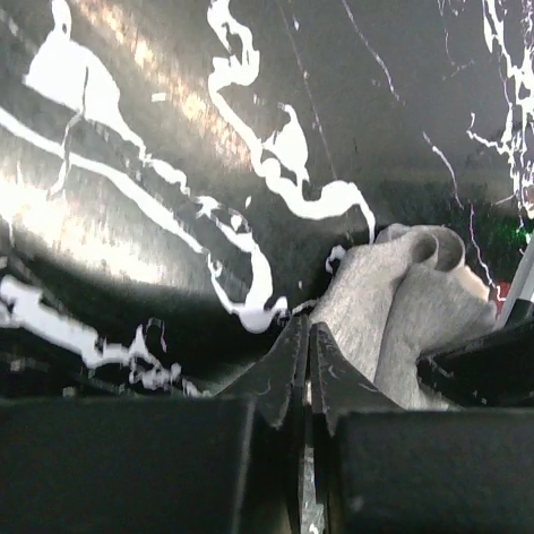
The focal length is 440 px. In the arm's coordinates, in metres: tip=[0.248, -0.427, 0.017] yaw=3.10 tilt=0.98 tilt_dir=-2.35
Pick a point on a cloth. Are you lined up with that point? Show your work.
Cloth: pixel (403, 296)
Going straight down, the gripper lands at: (297, 328)
Error right in the picture ≈ 0.046 m
Error up in the picture ≈ 0.006 m
Picture right, in the arm's axes = (cos(yaw), sin(yaw)) = (cos(3.10), sin(3.10)) = (-0.999, 0.042)
Picture up, in the arm's axes = (-sin(yaw), cos(yaw)) = (-0.042, -0.999)
Move = error right * picture right + error up * picture up = 0.046 * (-0.999, 0.042) + 0.006 * (-0.042, -0.999) = (-0.046, -0.004) m
Goal = tip + move = (0.248, -0.427) + (-0.046, -0.004) = (0.202, -0.431) m
Length of the move = sqrt((-0.046)^2 + (-0.004)^2) = 0.046 m
Lined up (within 0.02 m)? 0.046 >= 0.02, so no
